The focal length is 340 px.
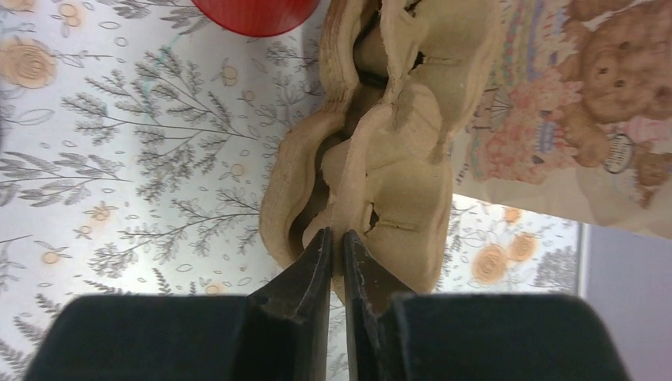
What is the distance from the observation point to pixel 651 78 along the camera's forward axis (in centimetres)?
15.7

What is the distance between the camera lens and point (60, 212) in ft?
0.74

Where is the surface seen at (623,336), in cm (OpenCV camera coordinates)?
(33.1, 16.6, 39.4)

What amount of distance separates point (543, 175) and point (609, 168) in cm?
4.0

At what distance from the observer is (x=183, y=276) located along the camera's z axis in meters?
0.25

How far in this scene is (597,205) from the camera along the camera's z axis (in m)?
0.18

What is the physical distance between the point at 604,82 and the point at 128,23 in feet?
0.94

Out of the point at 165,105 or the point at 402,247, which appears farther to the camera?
the point at 165,105

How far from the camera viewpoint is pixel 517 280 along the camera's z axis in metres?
0.35

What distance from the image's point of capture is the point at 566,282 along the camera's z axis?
0.37 metres

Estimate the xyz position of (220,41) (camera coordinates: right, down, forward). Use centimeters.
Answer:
(-8.3, -10.7, 23.9)

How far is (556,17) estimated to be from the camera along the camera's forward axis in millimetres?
207

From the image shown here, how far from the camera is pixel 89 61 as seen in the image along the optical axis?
0.718 ft

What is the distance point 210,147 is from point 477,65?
182 millimetres

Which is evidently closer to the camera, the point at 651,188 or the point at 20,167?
the point at 651,188

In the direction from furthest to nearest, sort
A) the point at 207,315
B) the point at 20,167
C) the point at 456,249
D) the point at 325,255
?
the point at 456,249 > the point at 20,167 > the point at 325,255 > the point at 207,315

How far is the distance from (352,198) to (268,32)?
0.17m

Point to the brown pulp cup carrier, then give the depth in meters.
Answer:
(396, 158), 0.164 meters
